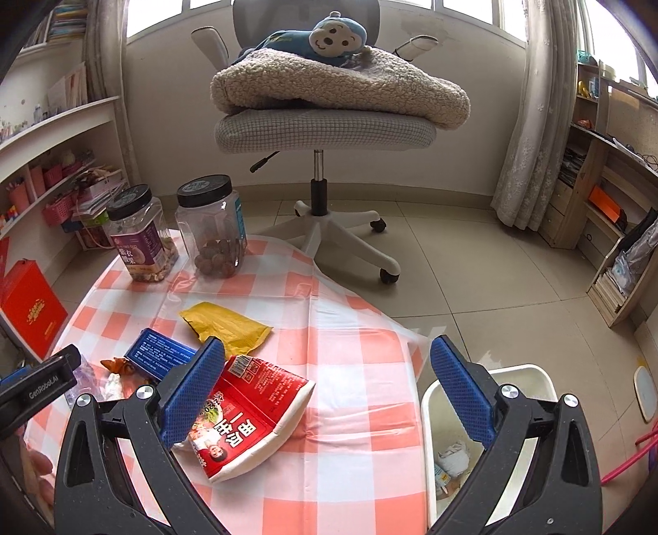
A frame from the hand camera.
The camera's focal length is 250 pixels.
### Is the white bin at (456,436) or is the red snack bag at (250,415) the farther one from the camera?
white bin

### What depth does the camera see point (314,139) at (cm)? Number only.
39.8

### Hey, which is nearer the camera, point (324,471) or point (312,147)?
point (324,471)

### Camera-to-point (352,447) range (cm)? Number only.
21.8

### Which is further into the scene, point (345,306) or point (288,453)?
point (345,306)

